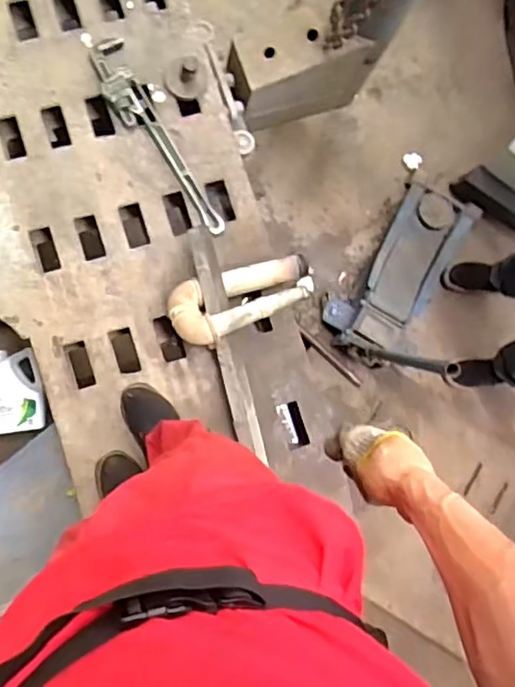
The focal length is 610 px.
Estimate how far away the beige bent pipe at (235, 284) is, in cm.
140.6
